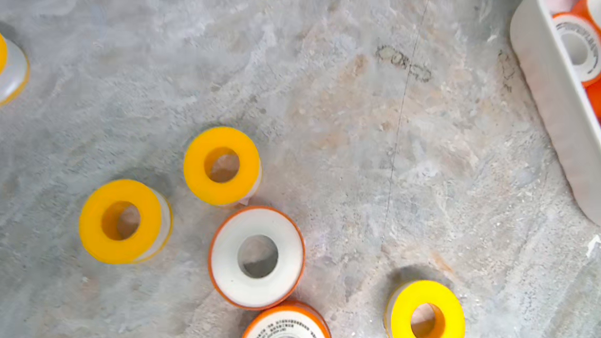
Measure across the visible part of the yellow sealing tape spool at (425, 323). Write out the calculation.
Real span ~ 6.0 cm
Edges: (389, 336), (462, 311)
Span in pixels = sqrt((462 - 389)**2 + (336 - 311)**2) = 77 px
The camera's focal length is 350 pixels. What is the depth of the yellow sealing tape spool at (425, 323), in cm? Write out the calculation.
Depth = focal length * real span / span in pixels = 350 * 6.0 / 77 = 27.3 cm
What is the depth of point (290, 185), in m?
0.310
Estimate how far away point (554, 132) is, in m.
0.325
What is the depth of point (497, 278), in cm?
30.4
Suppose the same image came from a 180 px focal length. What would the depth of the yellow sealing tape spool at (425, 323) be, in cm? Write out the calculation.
Depth = focal length * real span / span in pixels = 180 * 6.0 / 77 = 14.0 cm
